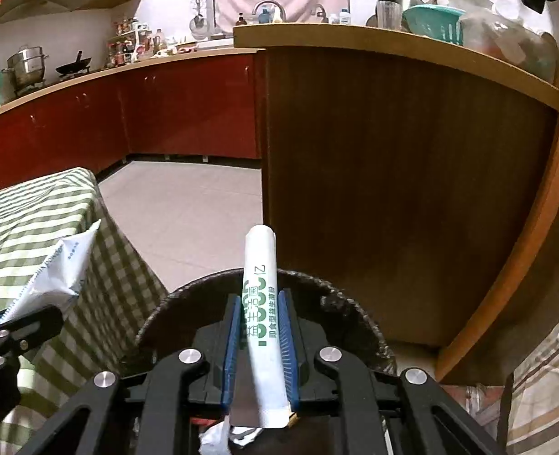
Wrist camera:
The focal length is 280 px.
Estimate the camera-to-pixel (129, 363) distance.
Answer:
Roughly 0.192 metres.
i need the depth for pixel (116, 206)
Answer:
Roughly 1.422 metres.
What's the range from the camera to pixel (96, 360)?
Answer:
Roughly 0.207 metres.
